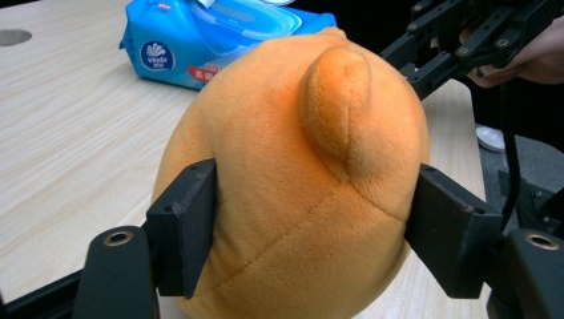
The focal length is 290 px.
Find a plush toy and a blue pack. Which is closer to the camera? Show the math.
Plush toy: at (303, 117), depth ≈ 7.4 cm
Blue pack: at (186, 36), depth ≈ 25.0 cm
Depths: 7.4 < 25.0
Closer to the camera: plush toy
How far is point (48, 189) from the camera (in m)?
0.186
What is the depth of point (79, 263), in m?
0.154
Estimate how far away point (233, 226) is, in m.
0.081
